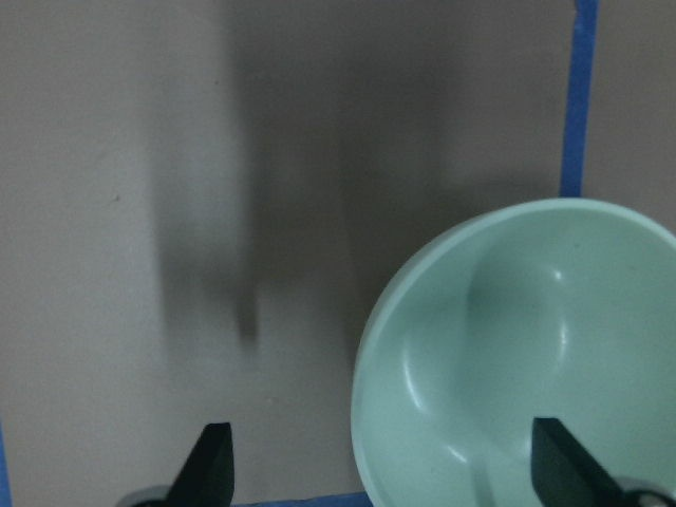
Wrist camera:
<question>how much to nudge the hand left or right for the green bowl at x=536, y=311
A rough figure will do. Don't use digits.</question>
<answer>Seven centimetres right.</answer>
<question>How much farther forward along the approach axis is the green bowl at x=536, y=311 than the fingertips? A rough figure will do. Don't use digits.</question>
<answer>Six centimetres.</answer>
